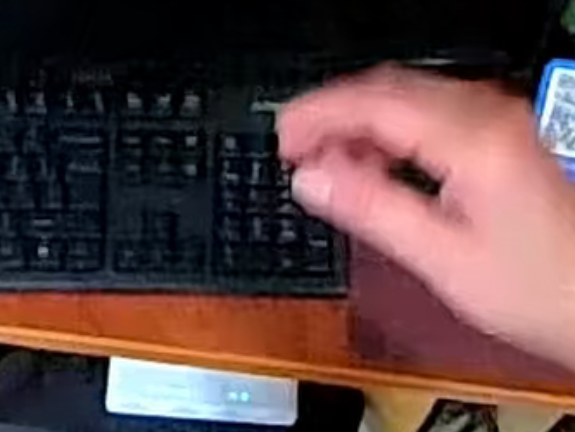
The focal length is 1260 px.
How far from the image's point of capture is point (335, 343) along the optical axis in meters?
0.807

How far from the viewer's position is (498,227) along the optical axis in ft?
1.257

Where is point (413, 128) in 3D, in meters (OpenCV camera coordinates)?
(0.039, -0.027, 0.395)

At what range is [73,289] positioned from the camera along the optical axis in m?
0.787

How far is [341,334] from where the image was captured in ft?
2.637

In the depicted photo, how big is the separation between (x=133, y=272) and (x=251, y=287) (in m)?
0.075

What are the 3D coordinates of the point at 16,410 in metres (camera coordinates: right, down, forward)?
(-0.227, 0.163, 1.054)

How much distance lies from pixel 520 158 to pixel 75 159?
0.458 meters

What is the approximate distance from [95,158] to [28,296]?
0.097 meters

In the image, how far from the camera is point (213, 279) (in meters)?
0.799

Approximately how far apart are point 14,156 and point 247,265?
0.163 metres

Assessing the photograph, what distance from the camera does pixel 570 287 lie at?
1.260 feet

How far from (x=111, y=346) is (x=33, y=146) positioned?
0.451 feet

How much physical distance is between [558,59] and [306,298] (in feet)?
0.760

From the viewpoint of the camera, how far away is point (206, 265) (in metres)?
0.800

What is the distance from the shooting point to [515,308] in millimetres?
386

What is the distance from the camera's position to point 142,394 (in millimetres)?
1025

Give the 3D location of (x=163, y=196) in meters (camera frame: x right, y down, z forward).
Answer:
(-0.079, -0.013, 0.800)
